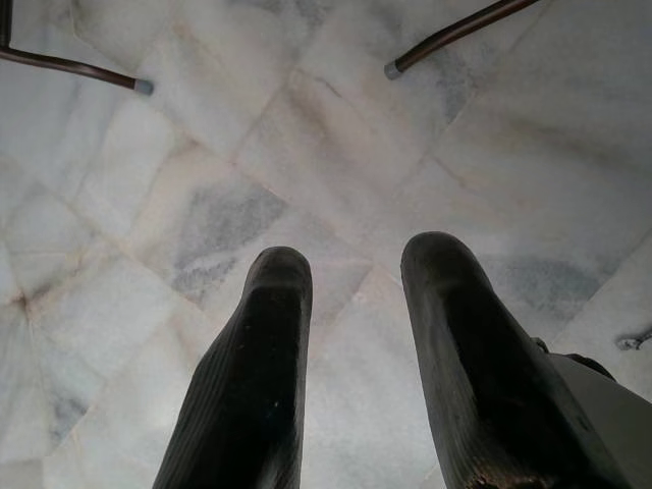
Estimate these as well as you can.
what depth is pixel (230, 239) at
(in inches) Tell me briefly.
In camera coordinates, pixel (230, 239) has a depth of 28.1in.

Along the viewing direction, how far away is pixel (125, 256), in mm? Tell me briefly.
The z-distance from the camera to pixel (125, 256) is 770mm.

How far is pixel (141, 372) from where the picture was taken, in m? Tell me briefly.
Pixel (141, 372) sits 0.756m from the camera.

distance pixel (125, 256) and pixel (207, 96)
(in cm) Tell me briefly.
A string stretched from pixel (125, 256) to pixel (207, 96) would measure 33.0cm.

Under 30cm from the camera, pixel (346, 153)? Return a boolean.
False

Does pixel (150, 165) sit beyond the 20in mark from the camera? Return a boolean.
True

